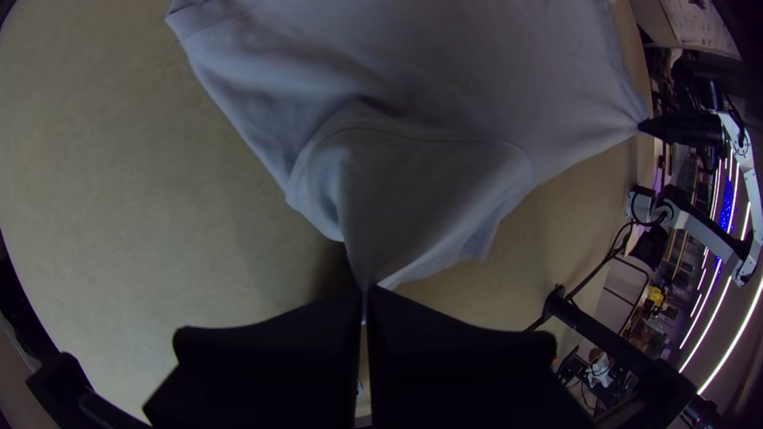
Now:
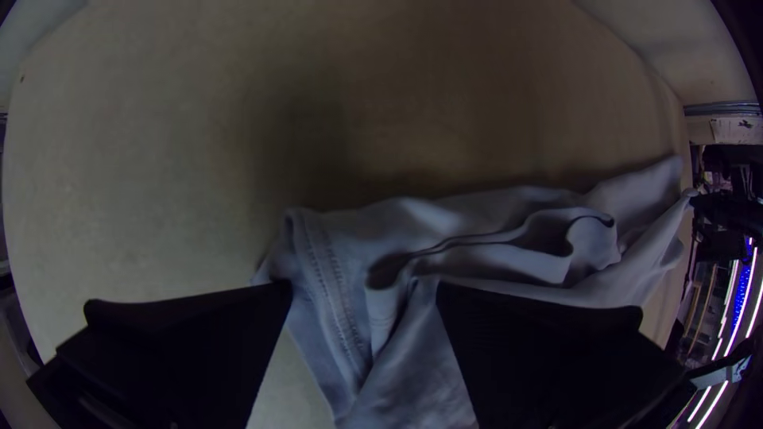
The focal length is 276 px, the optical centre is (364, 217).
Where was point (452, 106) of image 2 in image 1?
out of view
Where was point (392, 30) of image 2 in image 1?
out of view
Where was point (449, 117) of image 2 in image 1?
out of view
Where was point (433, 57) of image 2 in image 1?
out of view
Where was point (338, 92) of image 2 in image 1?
out of view
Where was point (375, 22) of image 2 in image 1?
out of view
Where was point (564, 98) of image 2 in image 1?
out of view
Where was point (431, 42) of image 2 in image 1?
out of view
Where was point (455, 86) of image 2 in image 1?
out of view
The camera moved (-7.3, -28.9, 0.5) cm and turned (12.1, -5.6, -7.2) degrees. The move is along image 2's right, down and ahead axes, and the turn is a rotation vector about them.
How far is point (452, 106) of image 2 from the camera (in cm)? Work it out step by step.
Match in image 1: out of view, so can't triangulate
Estimated depth ≈ 12.9 cm
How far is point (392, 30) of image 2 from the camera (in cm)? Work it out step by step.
Match in image 1: out of view, so can't triangulate
Estimated depth ≈ 11.8 cm
